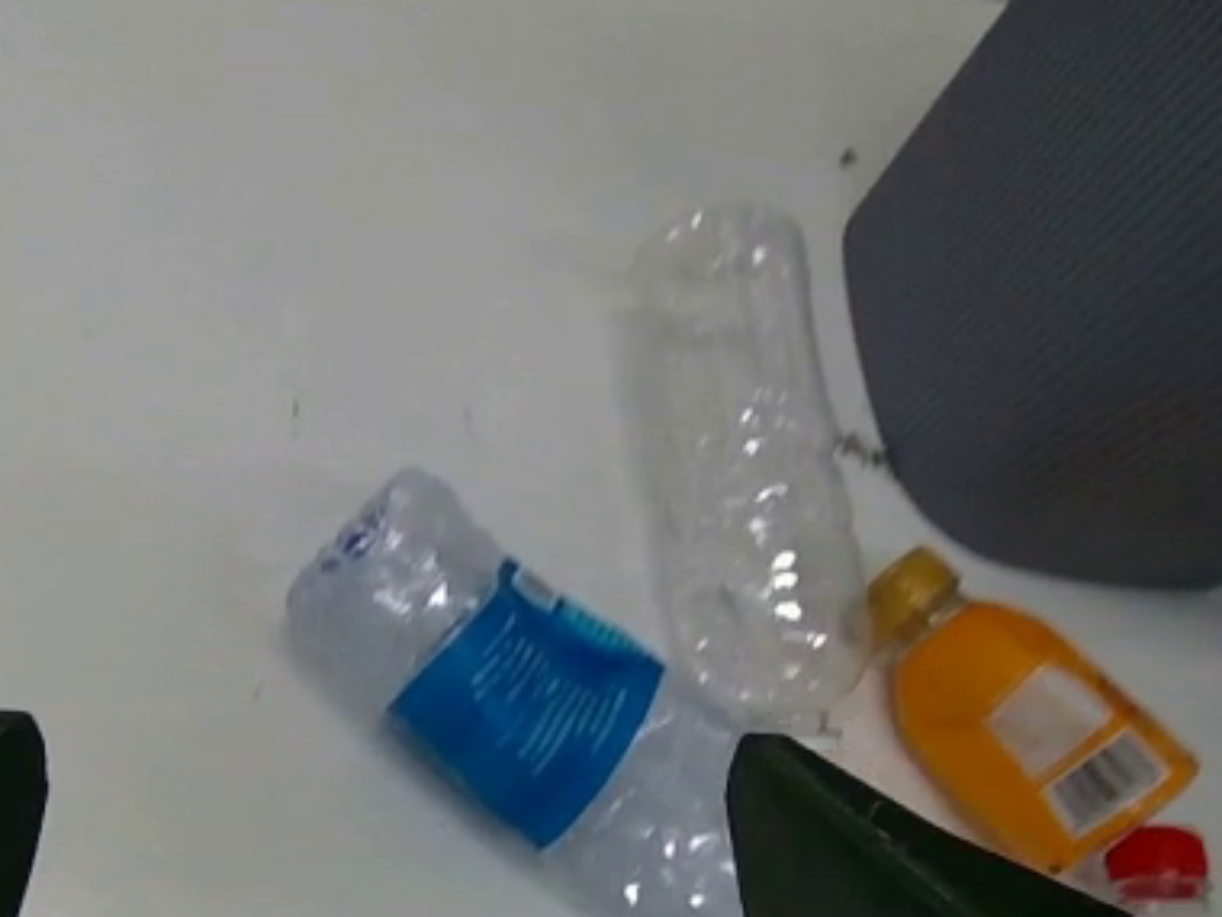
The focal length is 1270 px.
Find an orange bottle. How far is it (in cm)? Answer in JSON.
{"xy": [1027, 738], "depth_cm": 41.4}
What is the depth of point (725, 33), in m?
0.598
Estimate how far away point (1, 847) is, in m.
0.138
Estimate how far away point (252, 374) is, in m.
0.436
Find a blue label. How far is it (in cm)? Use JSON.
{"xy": [535, 699], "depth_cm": 36.0}
